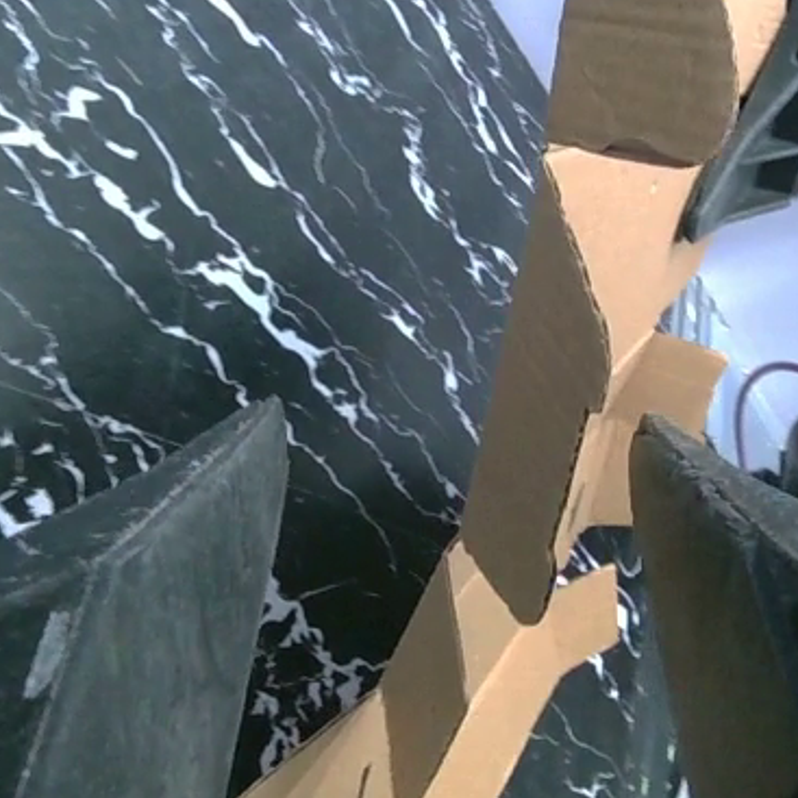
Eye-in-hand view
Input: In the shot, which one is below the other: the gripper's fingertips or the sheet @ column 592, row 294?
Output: The gripper's fingertips.
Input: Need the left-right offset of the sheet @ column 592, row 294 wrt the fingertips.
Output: Right: 0.023 m.
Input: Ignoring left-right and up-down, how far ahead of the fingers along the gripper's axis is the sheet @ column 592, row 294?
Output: 0.012 m.
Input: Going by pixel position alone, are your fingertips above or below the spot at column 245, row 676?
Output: Above.
